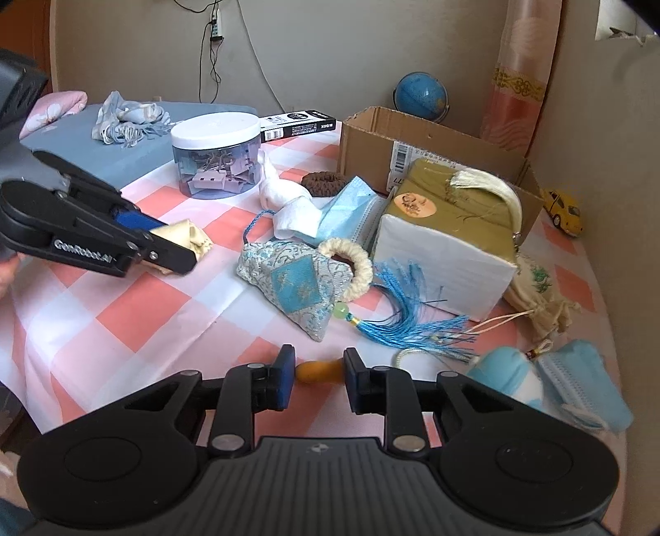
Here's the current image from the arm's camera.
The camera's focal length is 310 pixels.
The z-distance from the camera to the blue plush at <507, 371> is 12.7 cm.
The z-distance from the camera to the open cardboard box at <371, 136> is 28.2 cm.
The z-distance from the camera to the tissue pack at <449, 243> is 17.7 cm.
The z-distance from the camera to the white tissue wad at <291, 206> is 23.7 cm.
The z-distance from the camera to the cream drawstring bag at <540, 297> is 19.3 cm.
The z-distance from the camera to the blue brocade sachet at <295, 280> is 18.5 cm.
